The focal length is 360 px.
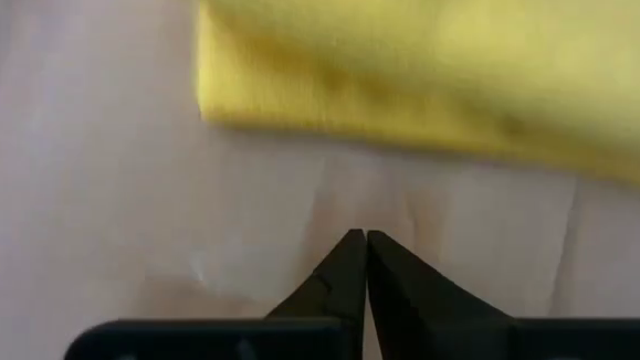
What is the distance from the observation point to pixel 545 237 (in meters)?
0.12

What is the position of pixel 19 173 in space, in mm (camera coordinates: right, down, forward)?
(-81, -2, 99)

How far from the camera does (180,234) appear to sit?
0.337 feet

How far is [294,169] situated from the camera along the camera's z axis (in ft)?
0.35

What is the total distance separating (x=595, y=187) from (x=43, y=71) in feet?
0.57

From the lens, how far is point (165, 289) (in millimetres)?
101

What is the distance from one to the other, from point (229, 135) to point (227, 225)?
2.6cm

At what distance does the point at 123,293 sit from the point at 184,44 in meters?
0.07

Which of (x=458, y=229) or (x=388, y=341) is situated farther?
(x=458, y=229)

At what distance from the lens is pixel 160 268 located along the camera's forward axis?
102mm

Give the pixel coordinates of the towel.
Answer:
[453, 57]

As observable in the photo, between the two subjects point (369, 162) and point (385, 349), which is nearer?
point (385, 349)

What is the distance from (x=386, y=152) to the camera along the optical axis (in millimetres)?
109

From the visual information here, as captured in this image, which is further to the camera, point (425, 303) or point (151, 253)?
point (151, 253)

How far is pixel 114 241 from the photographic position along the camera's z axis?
0.10 metres

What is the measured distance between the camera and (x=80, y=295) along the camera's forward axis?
3.89 inches

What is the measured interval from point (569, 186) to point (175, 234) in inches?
5.00

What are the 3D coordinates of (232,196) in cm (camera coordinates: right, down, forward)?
(-2.5, 0.5, 10.5)
